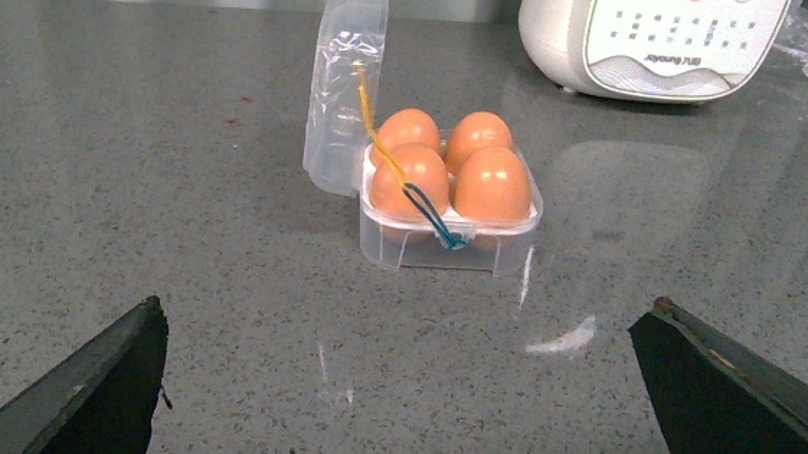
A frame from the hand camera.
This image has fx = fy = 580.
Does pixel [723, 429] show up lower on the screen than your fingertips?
yes
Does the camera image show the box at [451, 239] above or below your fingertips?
above
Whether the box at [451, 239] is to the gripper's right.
yes
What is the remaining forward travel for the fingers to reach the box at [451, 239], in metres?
0.17 m
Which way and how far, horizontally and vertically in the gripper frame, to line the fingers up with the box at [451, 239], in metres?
right: 0.04 m; down: 0.10 m
